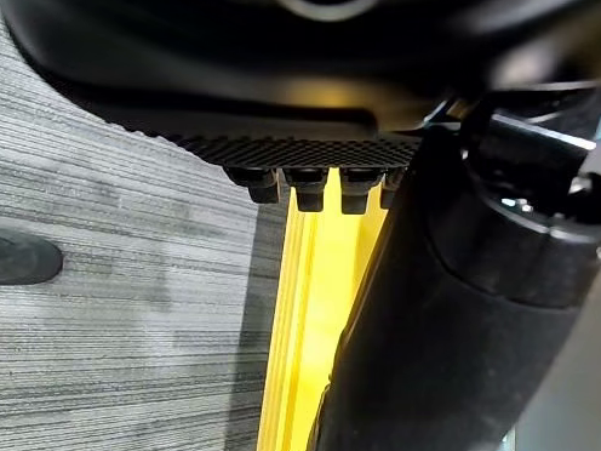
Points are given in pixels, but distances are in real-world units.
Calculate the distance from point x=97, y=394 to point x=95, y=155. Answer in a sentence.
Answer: Measured in 3D, the distance from point x=97, y=394 to point x=95, y=155 is 13.0 inches.
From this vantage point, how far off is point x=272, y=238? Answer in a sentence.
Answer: The range from the camera to point x=272, y=238 is 26.5 inches.
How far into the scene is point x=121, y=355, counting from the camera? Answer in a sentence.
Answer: Point x=121, y=355 has a depth from the camera of 21.7 inches.
